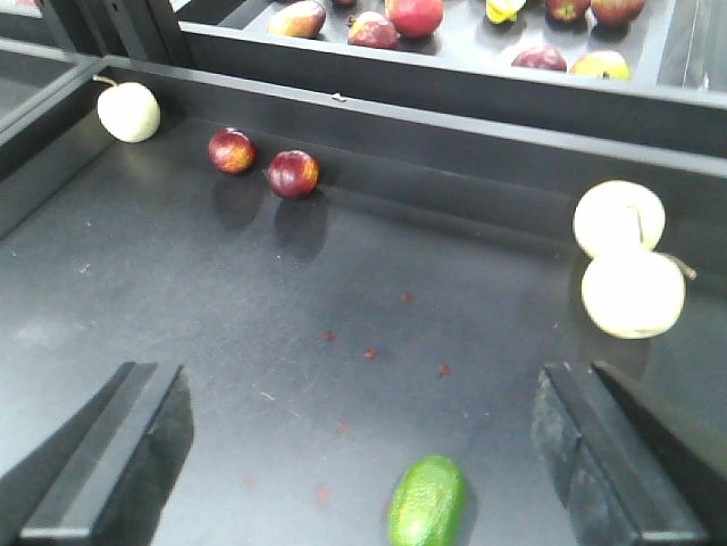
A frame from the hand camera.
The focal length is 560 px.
Is the green fruit at 427,505 left or right of the gripper, and by how much (meters)? No need to be exact. Just the number. Count right as positive.
Answer: 0.05
how far in front of the tool tip is the green fruit at 427,505, along the approach
Measure in meters. No need to be exact. Just the number.
Answer: 0.22
